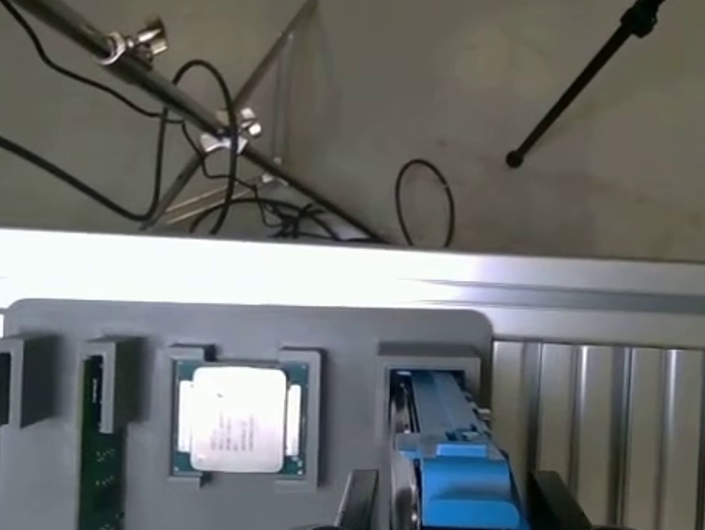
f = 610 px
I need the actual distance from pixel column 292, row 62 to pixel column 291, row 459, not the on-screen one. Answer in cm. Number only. 97.5
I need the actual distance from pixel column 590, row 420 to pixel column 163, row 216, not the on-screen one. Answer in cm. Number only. 80.5
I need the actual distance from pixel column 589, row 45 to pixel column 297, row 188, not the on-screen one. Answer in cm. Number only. 61.5
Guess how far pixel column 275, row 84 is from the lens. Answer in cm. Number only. 111.7
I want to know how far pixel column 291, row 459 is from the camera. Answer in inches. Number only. 9.9
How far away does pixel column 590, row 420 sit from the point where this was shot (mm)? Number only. 260
